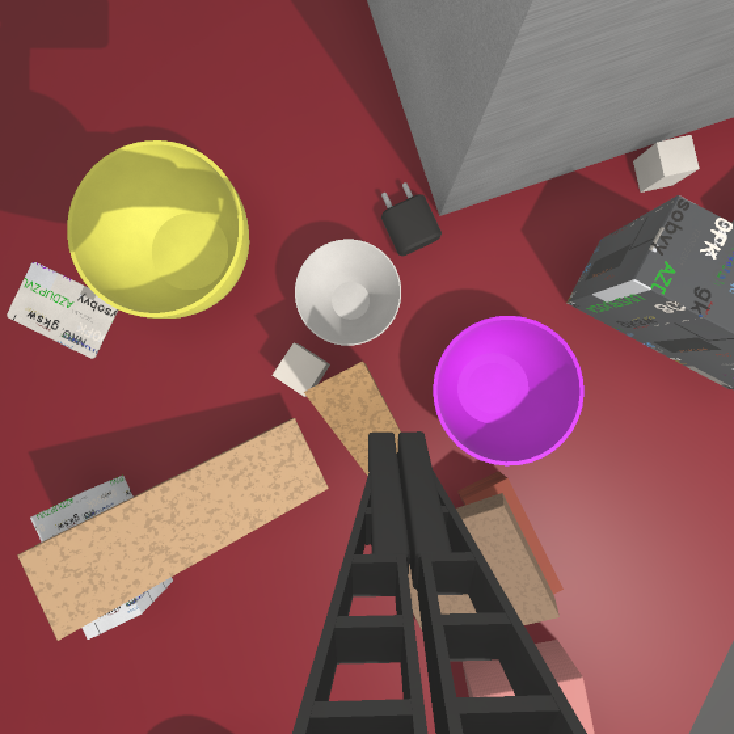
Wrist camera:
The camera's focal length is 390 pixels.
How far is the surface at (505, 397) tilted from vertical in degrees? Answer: 90 deg
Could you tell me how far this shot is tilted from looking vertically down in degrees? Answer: 1 deg
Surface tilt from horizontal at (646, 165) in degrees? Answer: 90 deg
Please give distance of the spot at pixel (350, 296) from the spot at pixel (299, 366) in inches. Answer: 3 inches
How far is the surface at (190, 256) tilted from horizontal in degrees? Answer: 0 deg
